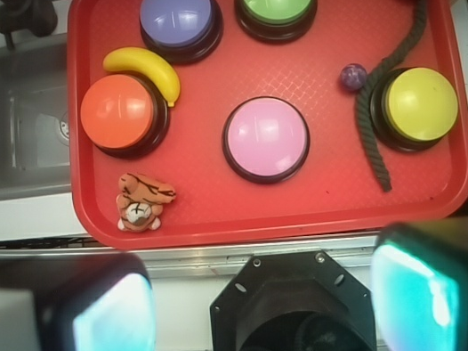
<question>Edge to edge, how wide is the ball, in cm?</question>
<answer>2.7</answer>
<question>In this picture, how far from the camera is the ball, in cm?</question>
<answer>28.9</answer>
